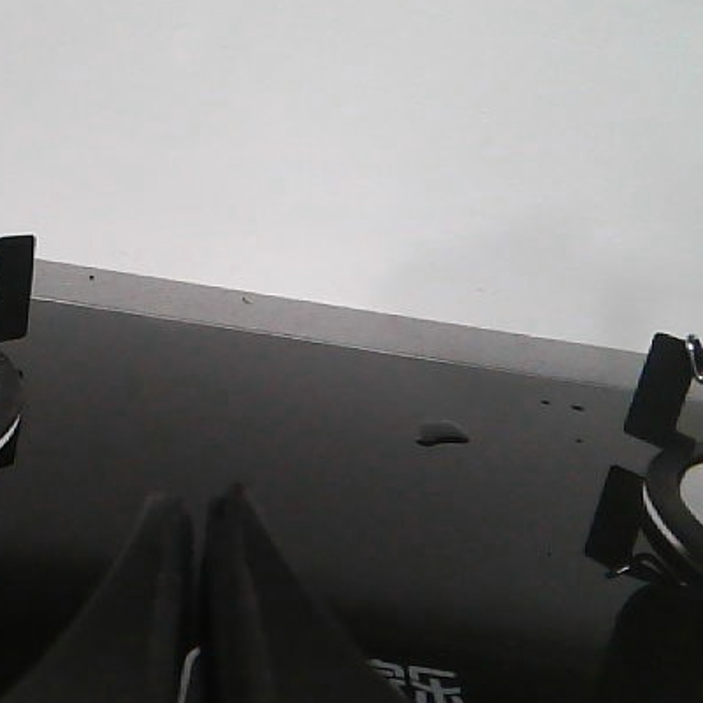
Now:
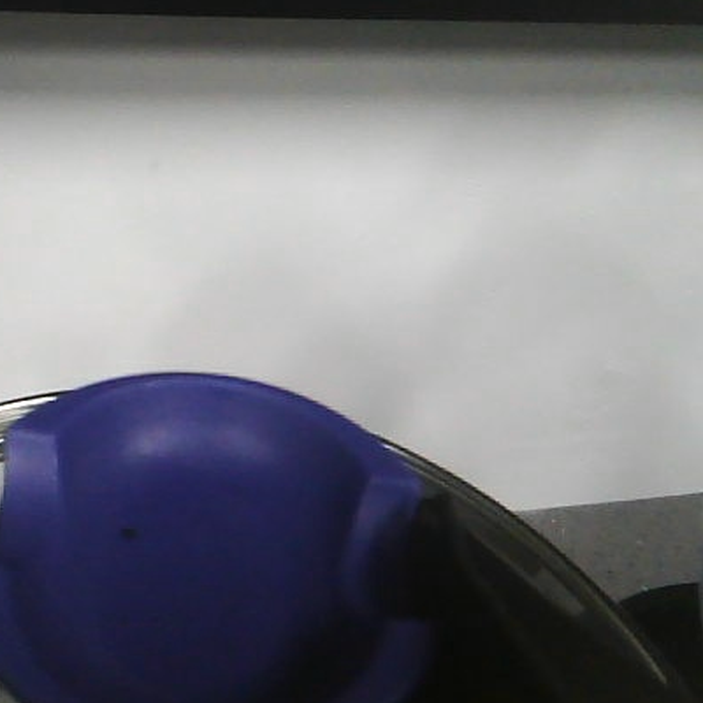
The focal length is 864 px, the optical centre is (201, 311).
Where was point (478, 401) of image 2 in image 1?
[686, 228]
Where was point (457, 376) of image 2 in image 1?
[669, 197]
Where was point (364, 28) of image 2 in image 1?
out of view
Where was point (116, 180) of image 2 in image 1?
out of view
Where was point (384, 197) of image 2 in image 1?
[624, 5]
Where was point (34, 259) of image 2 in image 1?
[344, 10]
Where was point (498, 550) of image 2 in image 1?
on the gripper
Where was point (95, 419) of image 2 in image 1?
moved
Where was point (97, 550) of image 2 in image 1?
out of view
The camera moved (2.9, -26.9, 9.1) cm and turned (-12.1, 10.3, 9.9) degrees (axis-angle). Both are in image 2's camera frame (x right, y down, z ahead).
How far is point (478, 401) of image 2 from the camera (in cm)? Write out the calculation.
In image 1: (686, 228)
Lens distortion: small
Without the rotation = (686, 228) rotated by (12.1, -10.3, -9.9) degrees = (482, -17)
Shift in y = -17 - 401 = -418 px
Pixels from centre = -17 - 311 = -328 px
Depth = (focal length · move down - pixels from centre · move ahead) / shift = (864 · (-26.9) - (-328) · 9.1) / (-418) = (-23241.6 - (-2984.8)) / (-418) = -20256.8 / (-418) = 48.5 cm
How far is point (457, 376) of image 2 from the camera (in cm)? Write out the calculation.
In image 1: (669, 197)
Lens distortion: small
Without the rotation = (669, 197) rotated by (12.1, -10.3, -9.9) degrees = (464, -46)
Shift in y = -46 - 376 = -422 px
Pixels from centre = -46 - 311 = -357 px
Depth = (focal length · move down - pixels from centre · move ahead) / shift = (864 · (-26.9) - (-357) · 9.1) / (-422) = (-23241.6 - (-3248.7)) / (-422) = -19992.9 / (-422) = 47.4 cm
